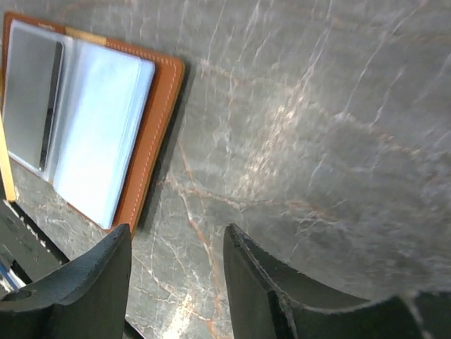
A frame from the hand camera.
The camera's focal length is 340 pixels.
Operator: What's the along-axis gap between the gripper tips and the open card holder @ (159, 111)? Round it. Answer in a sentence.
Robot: The forward offset of the open card holder @ (159, 111) from the gripper's fingertips along the gripper's axis is 2 in.
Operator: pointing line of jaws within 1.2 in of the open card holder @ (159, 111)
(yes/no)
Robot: yes
